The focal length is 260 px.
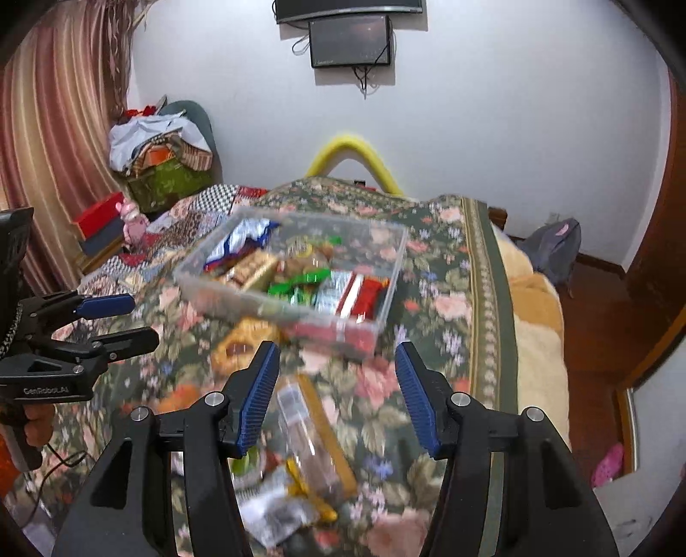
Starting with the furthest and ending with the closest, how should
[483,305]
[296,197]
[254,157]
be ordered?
1. [254,157]
2. [296,197]
3. [483,305]

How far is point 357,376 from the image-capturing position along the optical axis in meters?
0.255

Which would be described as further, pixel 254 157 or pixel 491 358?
pixel 254 157

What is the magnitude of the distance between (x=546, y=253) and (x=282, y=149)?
155.5 centimetres

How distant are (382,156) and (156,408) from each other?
1.433 meters

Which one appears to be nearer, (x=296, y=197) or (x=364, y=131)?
(x=296, y=197)

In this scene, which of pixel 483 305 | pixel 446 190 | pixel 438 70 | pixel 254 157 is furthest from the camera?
pixel 254 157

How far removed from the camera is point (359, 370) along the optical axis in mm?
261

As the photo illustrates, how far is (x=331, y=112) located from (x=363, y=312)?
1.321 m

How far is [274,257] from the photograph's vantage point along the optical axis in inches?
12.45

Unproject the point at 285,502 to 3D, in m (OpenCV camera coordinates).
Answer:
(-0.036, 0.157, 0.141)

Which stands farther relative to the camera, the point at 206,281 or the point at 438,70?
the point at 438,70

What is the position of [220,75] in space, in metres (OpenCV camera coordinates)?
(-0.702, -1.281, 1.130)

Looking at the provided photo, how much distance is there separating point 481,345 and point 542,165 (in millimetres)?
1410

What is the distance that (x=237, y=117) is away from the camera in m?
1.316

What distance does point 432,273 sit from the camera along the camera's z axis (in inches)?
15.00

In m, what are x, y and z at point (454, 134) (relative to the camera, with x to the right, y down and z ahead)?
(0.609, -0.766, 1.098)

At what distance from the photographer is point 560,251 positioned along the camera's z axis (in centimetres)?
96.1

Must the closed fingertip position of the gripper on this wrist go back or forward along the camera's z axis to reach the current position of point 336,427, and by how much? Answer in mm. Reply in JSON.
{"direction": "forward", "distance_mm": 84}

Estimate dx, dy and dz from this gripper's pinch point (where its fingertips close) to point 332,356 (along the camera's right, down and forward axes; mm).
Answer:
(-4, 40, 146)

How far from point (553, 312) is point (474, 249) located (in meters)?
0.182

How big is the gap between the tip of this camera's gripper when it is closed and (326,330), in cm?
11.9

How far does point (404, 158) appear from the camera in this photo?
4.192 feet

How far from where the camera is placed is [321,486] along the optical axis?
0.151 meters

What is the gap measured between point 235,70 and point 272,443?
1.755 m

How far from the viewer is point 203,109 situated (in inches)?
51.03

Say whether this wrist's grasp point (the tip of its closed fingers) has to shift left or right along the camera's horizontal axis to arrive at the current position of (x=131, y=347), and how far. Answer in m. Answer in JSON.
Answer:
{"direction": "left", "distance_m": 0.134}
